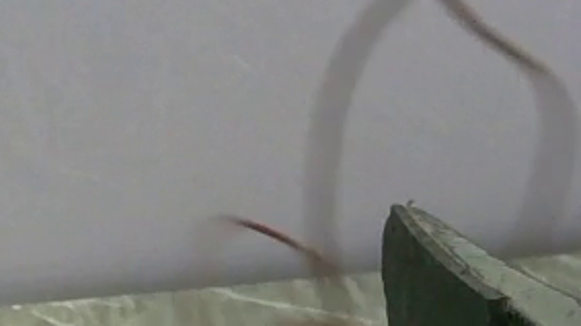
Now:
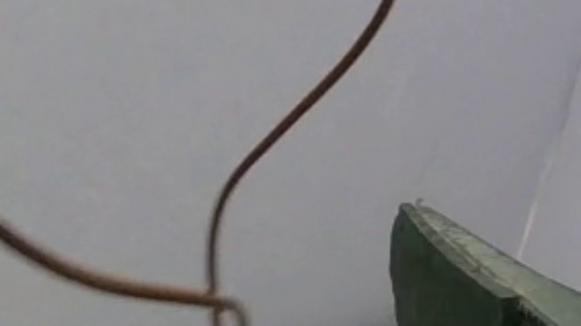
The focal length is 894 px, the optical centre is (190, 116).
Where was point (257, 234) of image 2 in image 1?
[399, 125]
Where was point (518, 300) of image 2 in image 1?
on the gripper
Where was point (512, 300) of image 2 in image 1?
on the gripper
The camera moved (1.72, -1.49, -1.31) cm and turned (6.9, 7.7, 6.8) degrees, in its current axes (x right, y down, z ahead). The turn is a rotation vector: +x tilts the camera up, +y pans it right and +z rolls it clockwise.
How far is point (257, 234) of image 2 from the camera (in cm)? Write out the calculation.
Same point in image 1: (399, 125)
Lens distortion: small
Corrected for the turn = (399, 125) rotated by (-6.9, -7.7, -6.8) degrees = (283, 214)
Shift in x = 283 − 257 = 26 px
Pixels from centre = 283 − 190 = 93 px
Depth = (focal length × move right − pixels from centre × move ahead) / shift = (894 × 1.72 − 93 × (-1.31)) / 26 = (1537.68 − (-121.83)) / 26 = 1659.51 / 26 = 63.8 cm
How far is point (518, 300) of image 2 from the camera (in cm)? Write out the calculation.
Same point in image 1: it moves with the camera, so can't triangulate
Depth ≈ 9.7 cm
